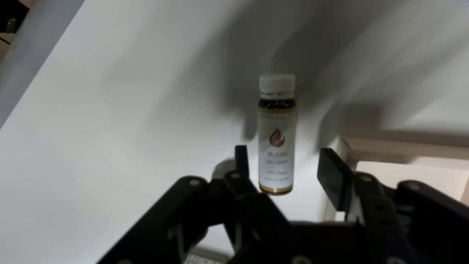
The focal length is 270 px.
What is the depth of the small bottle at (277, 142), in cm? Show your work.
True size: about 7.5 cm
Endpoints: (277, 73), (277, 194)
Size in pixels = 194 - 73 = 121 px
Depth = focal length * true size / size in pixels = 270 * 7.5 / 121 = 16.7 cm
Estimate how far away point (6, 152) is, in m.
0.228
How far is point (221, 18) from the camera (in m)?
0.172
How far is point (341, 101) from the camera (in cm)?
17.7
